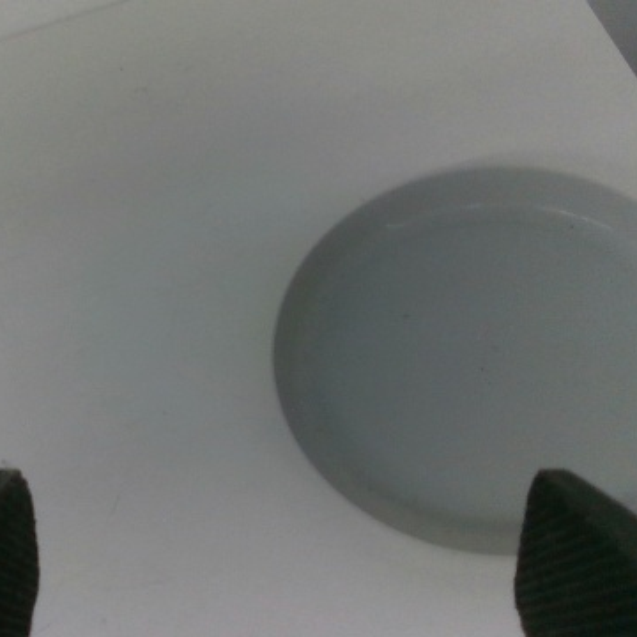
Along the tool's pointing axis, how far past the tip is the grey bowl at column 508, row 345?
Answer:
about 0.23 m
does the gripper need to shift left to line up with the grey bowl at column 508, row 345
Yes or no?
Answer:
no
